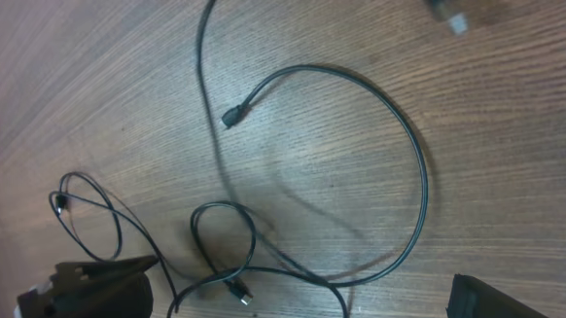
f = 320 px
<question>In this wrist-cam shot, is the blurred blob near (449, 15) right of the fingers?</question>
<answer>Yes</answer>
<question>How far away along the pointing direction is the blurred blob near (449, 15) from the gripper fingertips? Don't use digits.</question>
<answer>Four inches</answer>
